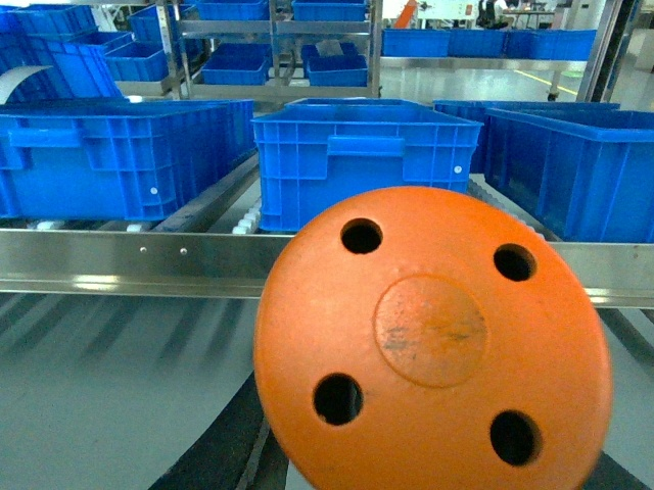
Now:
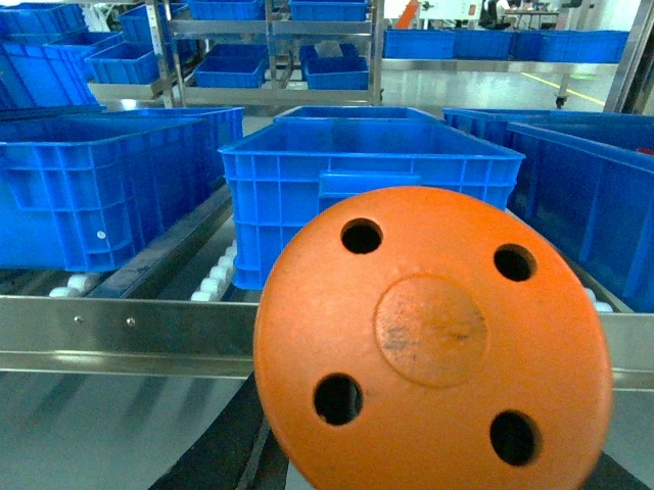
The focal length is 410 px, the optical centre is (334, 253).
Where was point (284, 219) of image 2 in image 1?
[300, 174]
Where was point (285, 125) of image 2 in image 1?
[295, 110]
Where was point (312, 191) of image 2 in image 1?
[322, 151]
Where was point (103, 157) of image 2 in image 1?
[157, 129]
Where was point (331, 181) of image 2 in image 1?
[337, 143]
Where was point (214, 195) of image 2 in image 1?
[233, 171]
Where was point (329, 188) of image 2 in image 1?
[335, 148]
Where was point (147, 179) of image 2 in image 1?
[184, 151]
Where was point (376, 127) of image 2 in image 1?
[373, 112]
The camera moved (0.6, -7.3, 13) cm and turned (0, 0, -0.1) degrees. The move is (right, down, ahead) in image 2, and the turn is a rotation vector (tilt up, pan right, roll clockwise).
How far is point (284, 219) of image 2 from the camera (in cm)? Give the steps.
Match in image 1: (300, 174)
Lens distortion: small
With the camera's turn undone = (300, 174) rotated by (0, 0, 0.1) degrees = (300, 174)
Parallax in y = 174 - 219 = -45 px
Pixels from centre = 174 - 253 = -79 px
Depth = (focal length × move down - pixels from centre × move ahead) / parallax = (410 × (-7.3) - (-79) × 13) / (-45) = (-2993 - (-1027)) / (-45) = -1966 / (-45) = 43.7 cm
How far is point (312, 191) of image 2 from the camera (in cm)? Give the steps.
Match in image 1: (322, 151)
Lens distortion: small
With the camera's turn undone = (322, 151) rotated by (0, 0, 0.1) degrees = (322, 151)
Parallax in y = 151 - 191 = -40 px
Pixels from centre = 151 - 253 = -102 px
Depth = (focal length × move down - pixels from centre × move ahead) / parallax = (410 × (-7.3) - (-102) × 13) / (-40) = (-2993 - (-1326)) / (-40) = -1667 / (-40) = 41.7 cm
